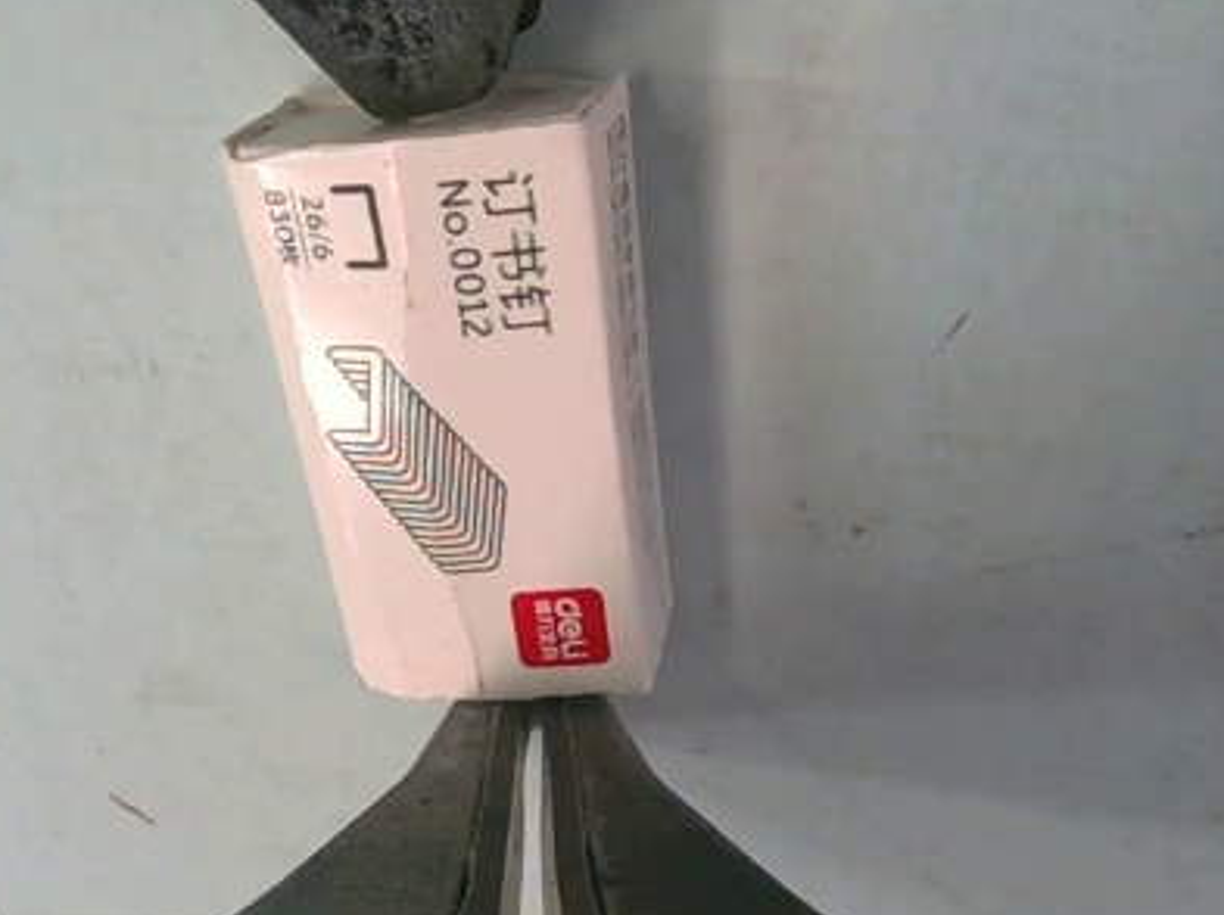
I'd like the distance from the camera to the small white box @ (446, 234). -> Its depth is about 0.10 m.
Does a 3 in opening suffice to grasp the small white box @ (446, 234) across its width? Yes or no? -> Yes.
